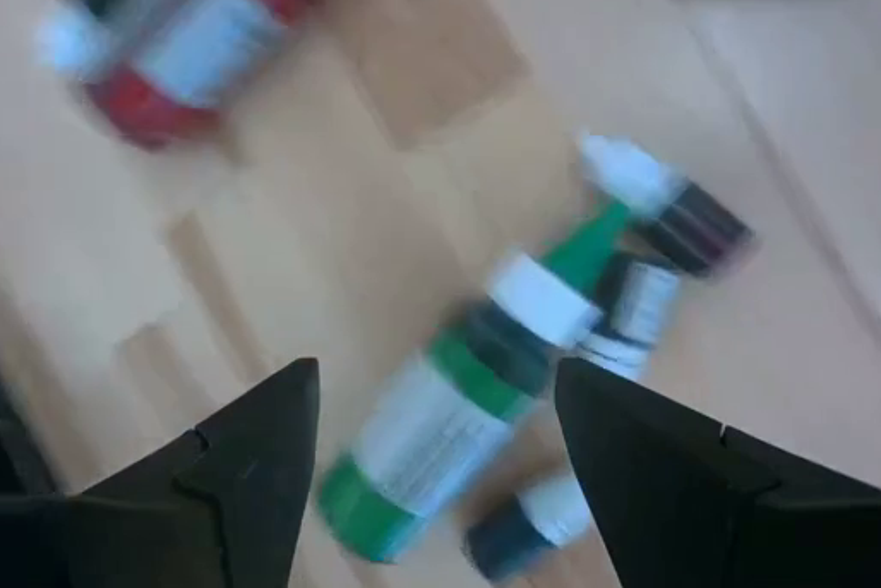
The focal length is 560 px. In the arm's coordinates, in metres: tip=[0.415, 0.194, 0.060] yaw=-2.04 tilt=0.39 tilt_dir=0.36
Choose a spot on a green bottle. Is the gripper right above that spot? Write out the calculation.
Green bottle: at (470, 384)
Where the gripper would land: (468, 340)
Offset right in the image ≈ 0.001 m
Offset up in the image ≈ -0.011 m
Image right, in the arm's axes = (cos(yaw), sin(yaw)) = (cos(-2.04), sin(-2.04)) = (-0.452, -0.892)
Image up, in the arm's axes = (-sin(yaw), cos(yaw)) = (0.892, -0.452)
Move = offset right · image right + offset up · image up = 0.001 · (-0.452, -0.892) + (-0.011) · (0.892, -0.452) = (-0.010, 0.004) m
New position = tip + move = (0.415, 0.194) + (-0.010, 0.004) = (0.405, 0.198) m
Length of the move = √((-0.010)² + 0.004²) = 0.011 m
Lined up (within 0.02 m)? 0.011 < 0.02, so yes
